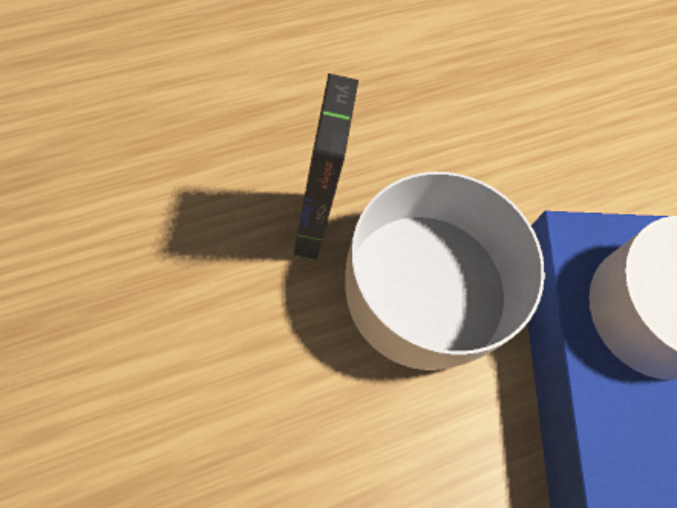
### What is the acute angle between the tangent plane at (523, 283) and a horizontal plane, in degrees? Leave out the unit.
87

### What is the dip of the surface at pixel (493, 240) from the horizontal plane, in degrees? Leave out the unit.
83

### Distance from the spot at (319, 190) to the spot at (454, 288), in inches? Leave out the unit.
3

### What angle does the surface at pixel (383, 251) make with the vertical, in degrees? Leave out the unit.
90

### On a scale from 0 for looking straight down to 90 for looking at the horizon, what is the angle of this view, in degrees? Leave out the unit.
24

